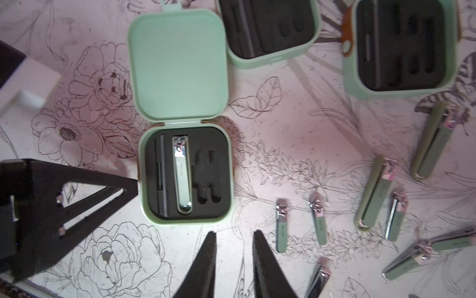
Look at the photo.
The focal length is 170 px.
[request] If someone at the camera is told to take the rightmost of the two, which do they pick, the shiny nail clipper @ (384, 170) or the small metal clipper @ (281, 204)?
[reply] the shiny nail clipper
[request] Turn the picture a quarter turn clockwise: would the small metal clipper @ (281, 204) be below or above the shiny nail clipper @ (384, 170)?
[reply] above
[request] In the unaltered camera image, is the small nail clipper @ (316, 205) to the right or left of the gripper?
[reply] right
